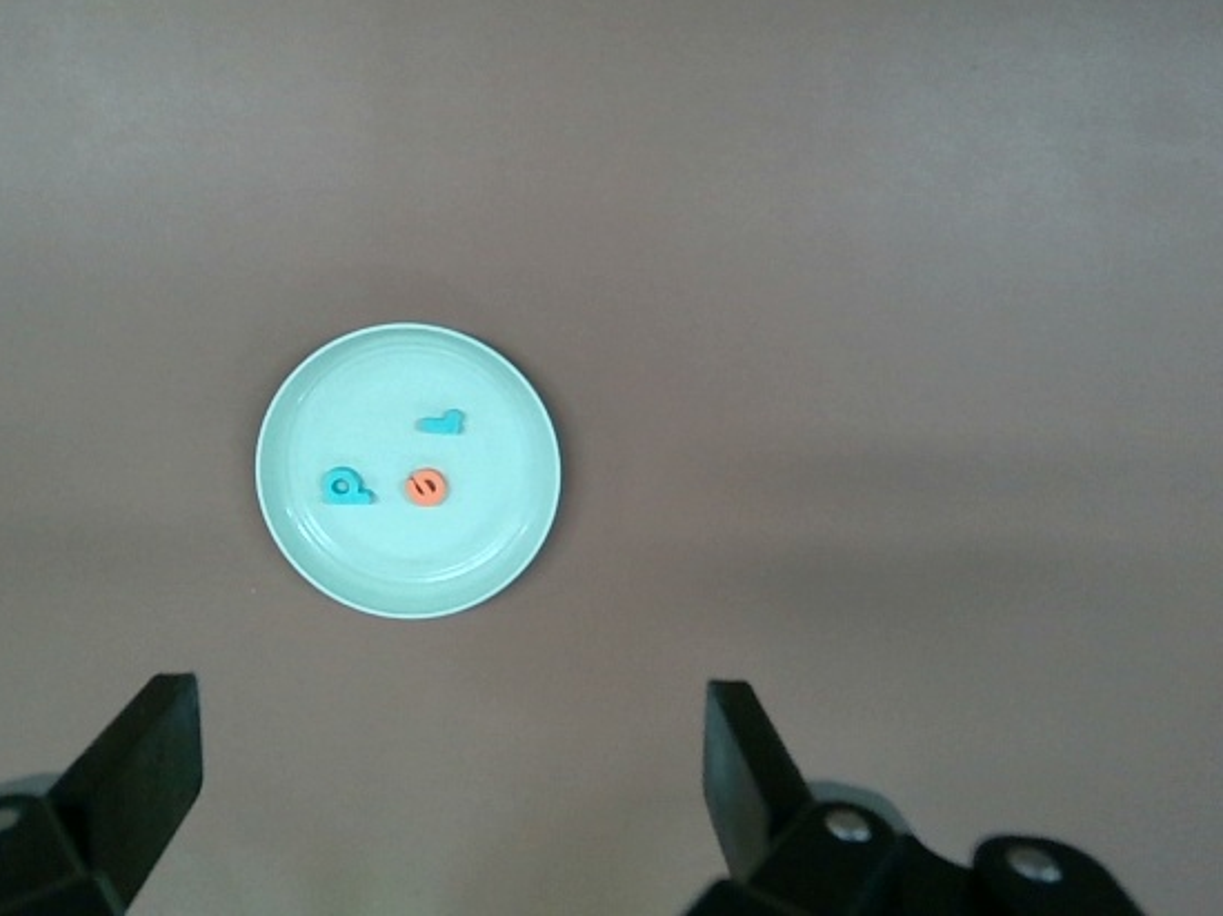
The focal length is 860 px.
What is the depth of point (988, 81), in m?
0.536
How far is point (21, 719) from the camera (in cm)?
62.3
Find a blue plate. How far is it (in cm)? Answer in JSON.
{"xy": [405, 454], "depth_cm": 57.7}
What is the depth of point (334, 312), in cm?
56.9
